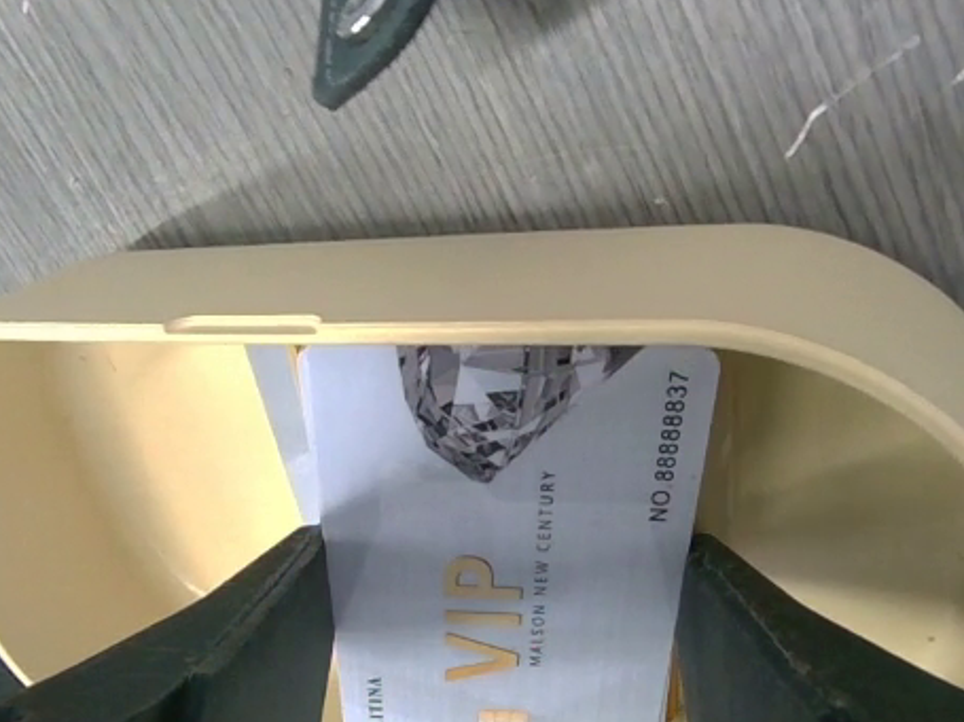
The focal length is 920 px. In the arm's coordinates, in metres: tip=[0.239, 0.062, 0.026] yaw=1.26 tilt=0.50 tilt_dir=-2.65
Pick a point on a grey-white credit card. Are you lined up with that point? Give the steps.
Grey-white credit card: at (509, 456)
Going straight down, the gripper lands at: (502, 552)
Offset right in the picture ≈ 0.006 m
Offset up in the picture ≈ 0.026 m
Picture right, in the arm's axes = (cos(yaw), sin(yaw)) = (cos(1.26), sin(1.26)) = (0.306, 0.952)
Picture up, in the arm's axes = (-sin(yaw), cos(yaw)) = (-0.952, 0.306)
Move = offset right × picture right + offset up × picture up = 0.006 × (0.306, 0.952) + 0.026 × (-0.952, 0.306) = (-0.023, 0.014) m
New position = tip + move = (0.239, 0.062) + (-0.023, 0.014) = (0.216, 0.076) m
Distance to move = √((-0.023)² + 0.014²) = 0.027 m
Lined up (within 0.02 m)? 0.027 ≥ 0.02, so no
